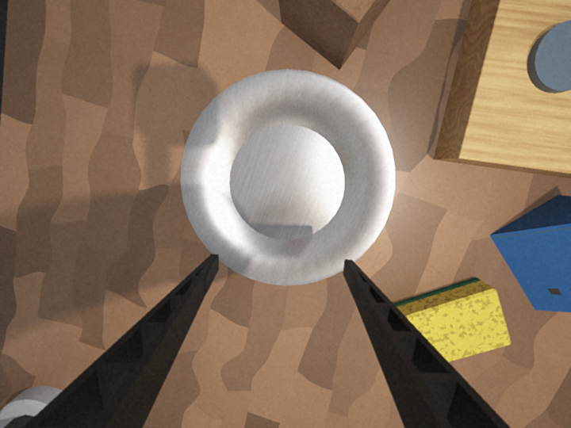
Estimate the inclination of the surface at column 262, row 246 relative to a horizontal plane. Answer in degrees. 24
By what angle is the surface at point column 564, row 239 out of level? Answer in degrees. 49
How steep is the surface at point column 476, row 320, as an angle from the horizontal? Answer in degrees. 0
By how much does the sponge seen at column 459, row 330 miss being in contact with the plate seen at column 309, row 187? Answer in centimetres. 6.0
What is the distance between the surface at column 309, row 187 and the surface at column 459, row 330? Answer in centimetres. 17.7
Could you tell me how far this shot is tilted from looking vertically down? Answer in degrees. 11
